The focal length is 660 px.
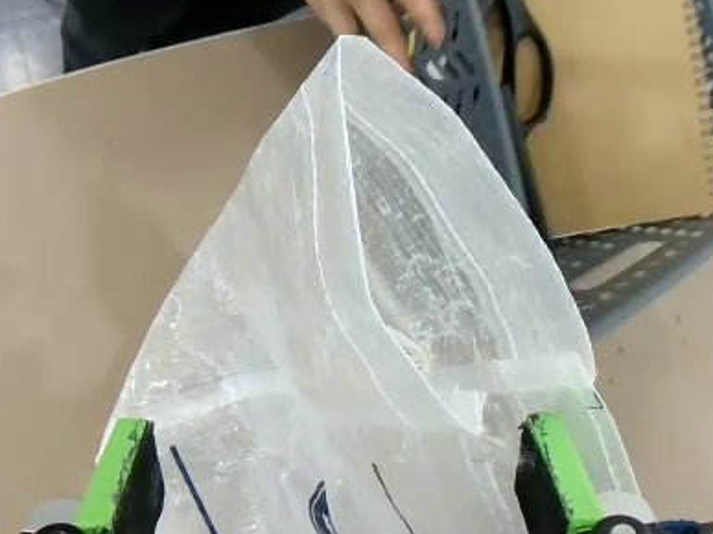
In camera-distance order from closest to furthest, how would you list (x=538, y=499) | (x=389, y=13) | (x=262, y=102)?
(x=538, y=499)
(x=389, y=13)
(x=262, y=102)

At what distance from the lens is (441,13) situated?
0.288 meters

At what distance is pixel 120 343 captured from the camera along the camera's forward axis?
348 millimetres

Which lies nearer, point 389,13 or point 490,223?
point 490,223

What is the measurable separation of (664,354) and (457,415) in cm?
43.5

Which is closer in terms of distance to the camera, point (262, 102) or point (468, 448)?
point (468, 448)

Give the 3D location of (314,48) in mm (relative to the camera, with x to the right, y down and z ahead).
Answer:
(-29, -145, 425)

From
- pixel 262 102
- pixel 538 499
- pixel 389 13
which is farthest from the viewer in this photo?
pixel 262 102

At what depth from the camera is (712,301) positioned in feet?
1.783

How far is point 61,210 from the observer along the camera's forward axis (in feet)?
1.133

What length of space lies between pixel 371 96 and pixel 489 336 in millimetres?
58

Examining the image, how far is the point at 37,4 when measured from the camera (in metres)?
1.125

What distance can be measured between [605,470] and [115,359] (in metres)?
0.286

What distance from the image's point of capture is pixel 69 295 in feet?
1.120

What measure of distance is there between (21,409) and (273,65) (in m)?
0.259

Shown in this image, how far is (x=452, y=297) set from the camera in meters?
0.148

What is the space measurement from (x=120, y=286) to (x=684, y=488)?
475 mm

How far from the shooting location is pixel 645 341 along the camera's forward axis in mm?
501

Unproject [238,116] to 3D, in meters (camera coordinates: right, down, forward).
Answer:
(-0.073, -0.092, 0.398)

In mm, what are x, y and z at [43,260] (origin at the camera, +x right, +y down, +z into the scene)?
(-172, -3, 338)

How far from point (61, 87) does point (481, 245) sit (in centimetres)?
30.8

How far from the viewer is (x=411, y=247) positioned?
0.150 m

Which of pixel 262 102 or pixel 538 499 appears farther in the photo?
pixel 262 102
